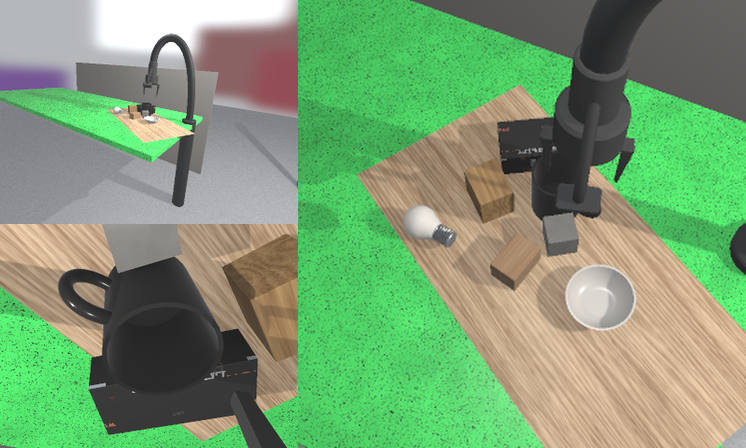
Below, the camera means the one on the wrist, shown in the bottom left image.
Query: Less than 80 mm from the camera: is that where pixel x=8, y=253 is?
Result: no
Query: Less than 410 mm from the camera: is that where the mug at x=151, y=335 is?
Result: yes
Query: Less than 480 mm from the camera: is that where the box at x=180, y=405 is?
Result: yes
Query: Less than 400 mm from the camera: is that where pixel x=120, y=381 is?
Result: yes
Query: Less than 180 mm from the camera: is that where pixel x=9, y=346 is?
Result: no
